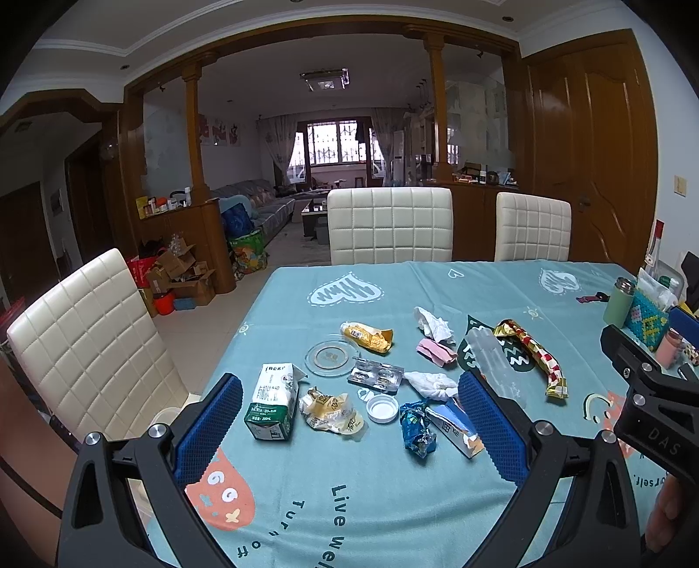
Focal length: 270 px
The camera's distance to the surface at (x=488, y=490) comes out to 0.2 m.
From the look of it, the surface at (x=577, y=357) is 0.3 m from the camera.
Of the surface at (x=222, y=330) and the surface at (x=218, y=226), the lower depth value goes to the surface at (x=222, y=330).
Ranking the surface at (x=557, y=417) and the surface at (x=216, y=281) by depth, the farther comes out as the surface at (x=216, y=281).
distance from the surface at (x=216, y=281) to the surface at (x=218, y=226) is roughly 0.5 m
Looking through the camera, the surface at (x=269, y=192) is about 5.1 m away.
